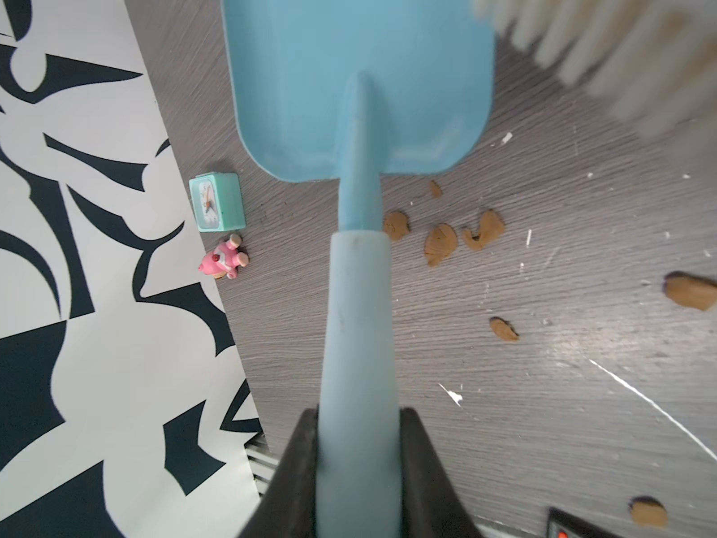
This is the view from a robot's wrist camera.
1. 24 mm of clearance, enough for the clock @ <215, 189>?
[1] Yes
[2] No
[2]
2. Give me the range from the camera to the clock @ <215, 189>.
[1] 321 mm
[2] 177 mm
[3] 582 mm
[1]
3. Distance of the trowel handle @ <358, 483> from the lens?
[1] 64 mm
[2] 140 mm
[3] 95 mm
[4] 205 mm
[1]
